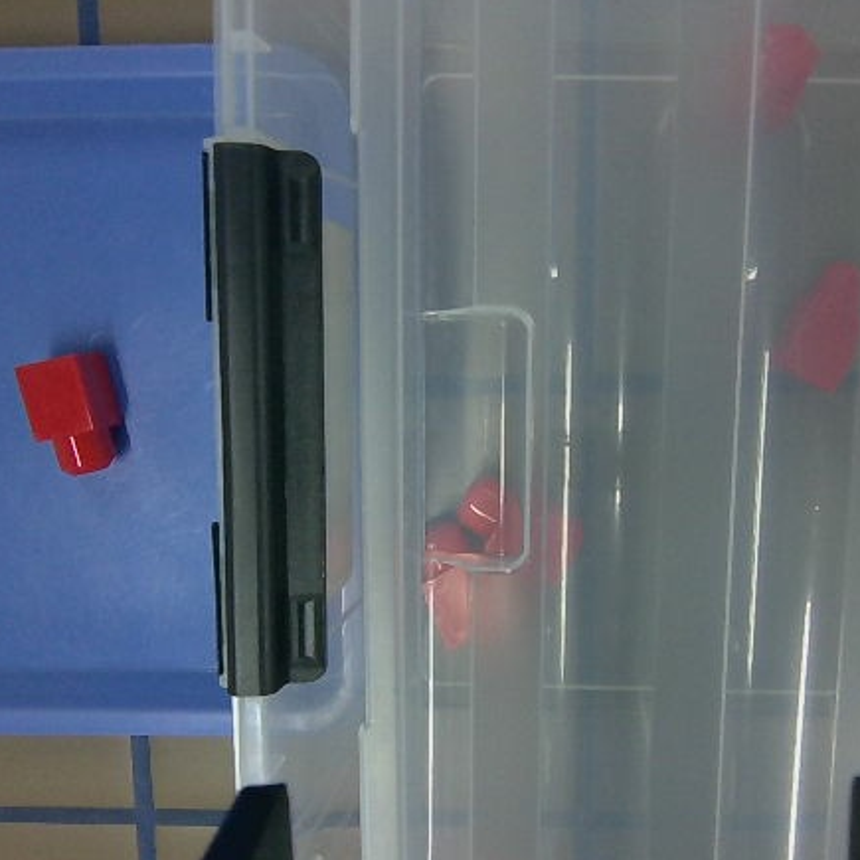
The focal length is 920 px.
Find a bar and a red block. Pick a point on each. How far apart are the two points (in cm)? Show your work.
Bar: at (267, 408), depth: about 29.2 cm
Red block: at (66, 412), depth: about 43.5 cm
Difference across the image: about 13.1 cm
Depth difference = 43.5 - 29.2 = 14.3 cm
Total distance = sqrt(difference across the image^2 + depth difference^2) = sqrt(13.1^2 + 14.3^2) = 19.4 cm
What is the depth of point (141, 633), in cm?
47.9
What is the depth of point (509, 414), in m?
0.453
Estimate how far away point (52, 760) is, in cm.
49.4
